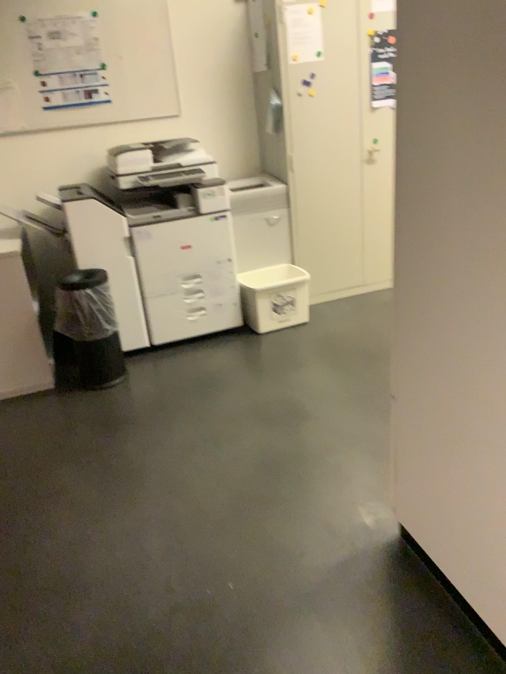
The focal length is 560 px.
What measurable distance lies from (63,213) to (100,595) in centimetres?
200

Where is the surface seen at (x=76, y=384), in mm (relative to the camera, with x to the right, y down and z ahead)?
(-971, 303, 3117)

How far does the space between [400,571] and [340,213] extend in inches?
95.6

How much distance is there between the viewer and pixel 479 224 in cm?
112

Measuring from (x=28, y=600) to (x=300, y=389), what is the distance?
1516 millimetres

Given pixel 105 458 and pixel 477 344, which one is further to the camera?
pixel 105 458

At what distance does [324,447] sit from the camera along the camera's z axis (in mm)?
2344

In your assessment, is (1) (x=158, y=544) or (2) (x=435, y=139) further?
(1) (x=158, y=544)

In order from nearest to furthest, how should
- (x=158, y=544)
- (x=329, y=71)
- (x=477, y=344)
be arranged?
(x=477, y=344) → (x=158, y=544) → (x=329, y=71)

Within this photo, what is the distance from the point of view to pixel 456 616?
1.55 metres

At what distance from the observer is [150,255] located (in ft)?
10.3

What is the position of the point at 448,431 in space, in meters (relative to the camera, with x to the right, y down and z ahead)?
(0.49, 0.26, 1.42)

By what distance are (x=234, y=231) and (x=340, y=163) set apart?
817mm

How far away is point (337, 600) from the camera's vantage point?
1644 millimetres

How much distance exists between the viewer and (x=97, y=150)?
351 centimetres

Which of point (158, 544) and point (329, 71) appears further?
point (329, 71)

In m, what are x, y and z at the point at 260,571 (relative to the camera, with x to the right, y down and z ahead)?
(0.03, 0.76, 1.77)

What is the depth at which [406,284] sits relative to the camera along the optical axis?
1.49m

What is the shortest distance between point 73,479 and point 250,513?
78cm

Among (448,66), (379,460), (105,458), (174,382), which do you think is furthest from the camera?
(174,382)

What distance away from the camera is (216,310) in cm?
340

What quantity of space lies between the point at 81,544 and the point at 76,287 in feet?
4.43

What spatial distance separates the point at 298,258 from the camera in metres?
3.64
